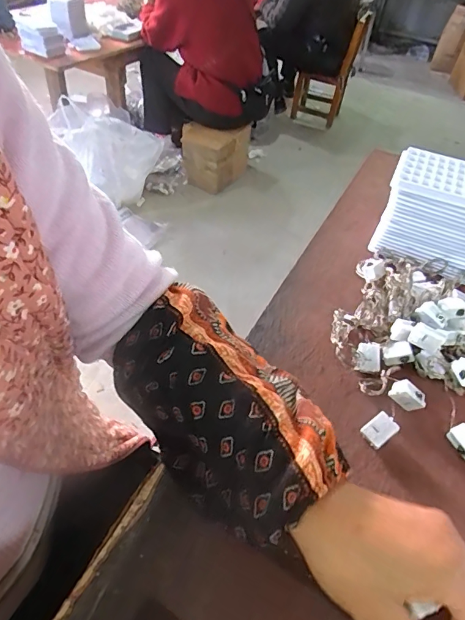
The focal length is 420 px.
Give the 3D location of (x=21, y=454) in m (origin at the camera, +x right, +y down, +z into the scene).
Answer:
(-0.135, 0.093, 0.272)

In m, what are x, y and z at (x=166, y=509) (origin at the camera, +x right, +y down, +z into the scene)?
(-0.048, 0.146, 0.310)

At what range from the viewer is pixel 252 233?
6.258 feet

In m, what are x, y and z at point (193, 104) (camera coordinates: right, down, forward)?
(-0.161, -0.839, 1.732)

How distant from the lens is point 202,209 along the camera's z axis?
196.2cm

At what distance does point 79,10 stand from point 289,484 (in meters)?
1.934

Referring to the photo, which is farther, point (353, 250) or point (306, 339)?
point (353, 250)

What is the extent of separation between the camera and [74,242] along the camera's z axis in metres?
0.264

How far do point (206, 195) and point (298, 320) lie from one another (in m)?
1.629

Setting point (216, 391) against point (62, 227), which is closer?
point (62, 227)

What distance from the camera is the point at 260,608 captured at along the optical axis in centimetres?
27.2

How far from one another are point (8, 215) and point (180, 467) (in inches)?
8.31

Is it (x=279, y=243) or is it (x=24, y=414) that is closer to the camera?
(x=24, y=414)

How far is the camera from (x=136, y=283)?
30.7 centimetres

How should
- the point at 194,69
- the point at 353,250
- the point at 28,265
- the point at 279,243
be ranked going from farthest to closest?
the point at 279,243
the point at 194,69
the point at 353,250
the point at 28,265

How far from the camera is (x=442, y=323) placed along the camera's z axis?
0.427 meters

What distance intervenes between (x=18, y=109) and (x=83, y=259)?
9.0 centimetres

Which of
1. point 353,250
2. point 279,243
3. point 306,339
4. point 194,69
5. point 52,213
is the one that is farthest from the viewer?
point 279,243

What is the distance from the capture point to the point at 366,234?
1.820 feet

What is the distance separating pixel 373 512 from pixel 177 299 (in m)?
0.188

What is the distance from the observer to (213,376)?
29.0cm

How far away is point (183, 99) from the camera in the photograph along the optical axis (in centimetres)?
174.8

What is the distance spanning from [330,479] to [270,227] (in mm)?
1733
